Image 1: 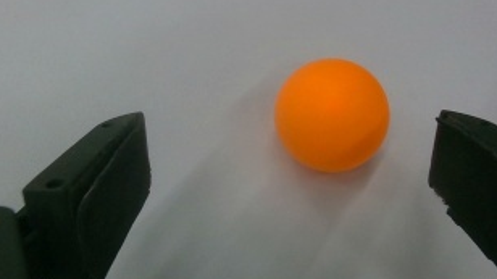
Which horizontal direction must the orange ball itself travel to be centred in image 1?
left
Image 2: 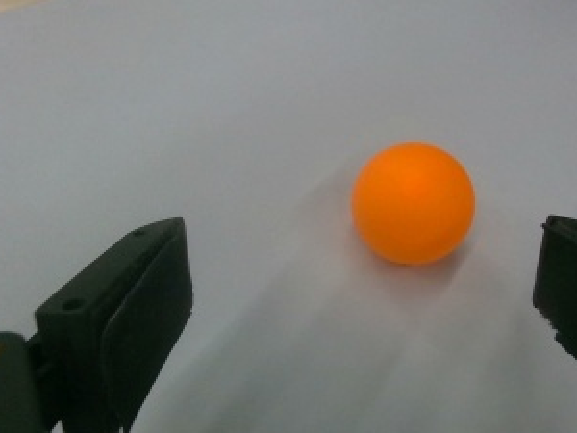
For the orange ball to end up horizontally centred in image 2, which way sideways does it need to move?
left
